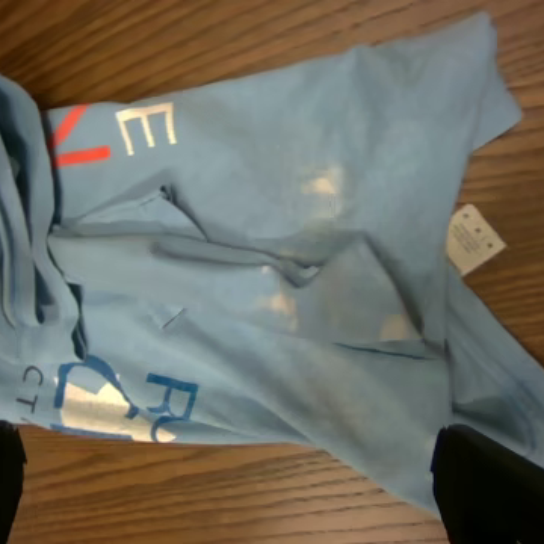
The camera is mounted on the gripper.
**Question:** From fingertips to the small white tag at column 475, row 242, what's the distance? Roughly is fine.
**Answer:** 7 in

**Question:** Is the light blue T-shirt at column 156, row 271 left or right of the robot hand?
**Answer:** left

**Question:** Along the line the hand is pointing, how far ahead of the fingertips does the light blue T-shirt at column 156, row 271 lie? Roughly is fine.
**Answer:** 6 in

